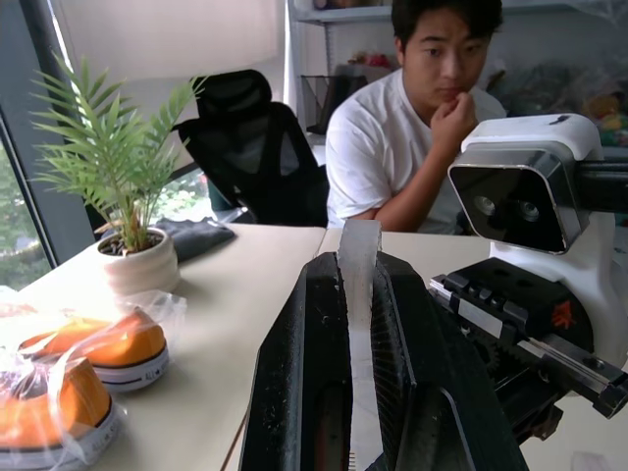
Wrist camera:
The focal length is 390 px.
A straight line from the person at (423, 148) to the surface at (79, 442) would be 783 mm long.
In this photo, of the surface at (79, 442) and the person at (423, 148), the more distant one is the person at (423, 148).
The image puts the surface at (182, 235) at a depth of 597 mm.
The surface at (330, 232) has a depth from the camera of 688 mm.
Comparing how far the surface at (363, 183) and the surface at (314, 294) are from the camera, the farther is the surface at (363, 183).
The camera sees the surface at (500, 305) at a depth of 128 mm.
The surface at (314, 294) and the surface at (330, 232) sit about 612 mm from each other.
